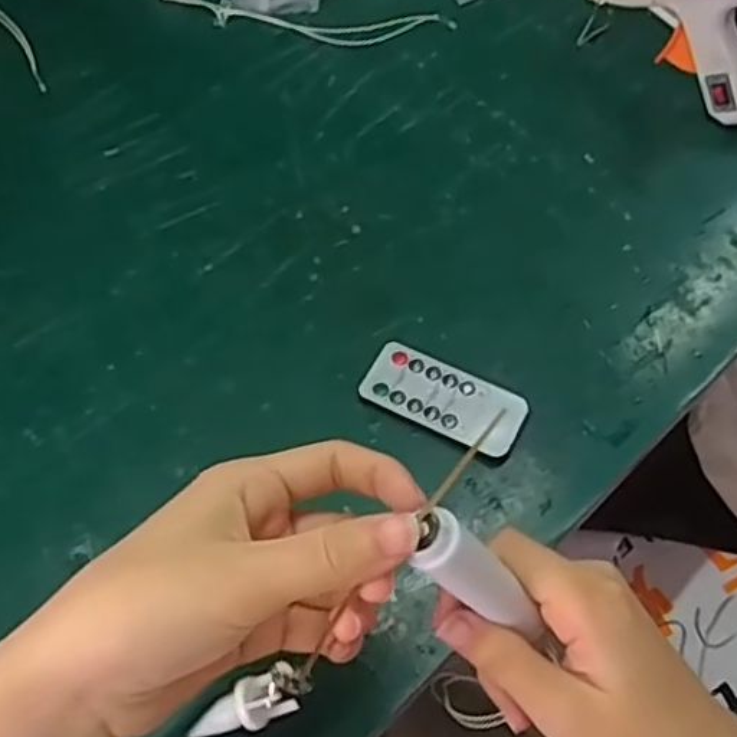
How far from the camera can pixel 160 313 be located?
18.84 inches

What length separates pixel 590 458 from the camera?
42.1 cm

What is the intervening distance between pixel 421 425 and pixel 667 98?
30.9 centimetres

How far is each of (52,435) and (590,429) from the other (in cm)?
27.9

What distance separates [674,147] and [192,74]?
33.2 cm

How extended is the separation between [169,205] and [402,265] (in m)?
0.152

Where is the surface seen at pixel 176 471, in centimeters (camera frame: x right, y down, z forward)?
(-9.6, 5.1, 42.2)

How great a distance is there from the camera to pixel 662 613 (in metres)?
0.688

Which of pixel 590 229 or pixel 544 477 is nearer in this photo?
pixel 544 477

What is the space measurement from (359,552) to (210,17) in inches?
19.19

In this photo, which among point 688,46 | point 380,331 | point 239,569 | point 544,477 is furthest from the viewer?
point 688,46

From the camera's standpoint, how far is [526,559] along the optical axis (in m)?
0.292

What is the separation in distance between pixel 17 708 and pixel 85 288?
11.71 inches

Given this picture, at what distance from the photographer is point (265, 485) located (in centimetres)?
27.6

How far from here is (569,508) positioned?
405mm

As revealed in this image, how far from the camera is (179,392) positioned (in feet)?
1.465

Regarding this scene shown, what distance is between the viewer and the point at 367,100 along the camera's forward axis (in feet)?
1.848

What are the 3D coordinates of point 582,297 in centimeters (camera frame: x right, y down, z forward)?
(12.3, -4.1, 47.4)

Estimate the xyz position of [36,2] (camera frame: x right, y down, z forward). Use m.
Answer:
(-0.243, -0.270, 0.623)

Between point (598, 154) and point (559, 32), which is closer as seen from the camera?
point (598, 154)

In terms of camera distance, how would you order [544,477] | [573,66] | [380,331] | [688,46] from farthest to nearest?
[573,66]
[688,46]
[380,331]
[544,477]

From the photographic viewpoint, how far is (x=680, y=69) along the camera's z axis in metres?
0.543

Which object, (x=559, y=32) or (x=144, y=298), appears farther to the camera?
(x=559, y=32)
